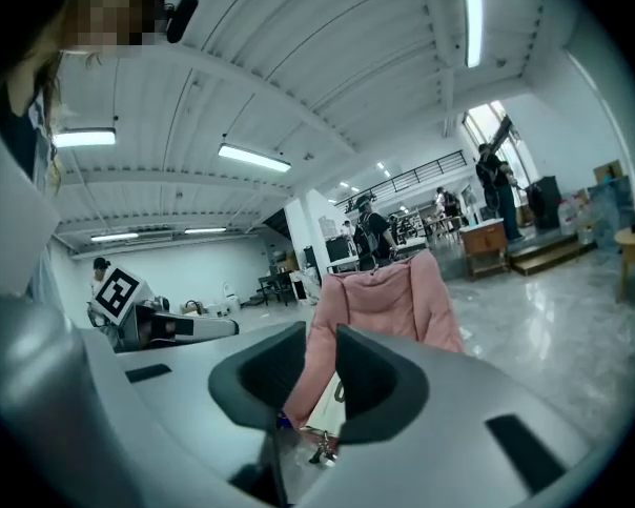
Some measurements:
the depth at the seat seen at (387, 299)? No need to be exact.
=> 73 cm
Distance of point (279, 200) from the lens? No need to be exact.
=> 412 cm
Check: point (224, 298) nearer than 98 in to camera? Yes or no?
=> No
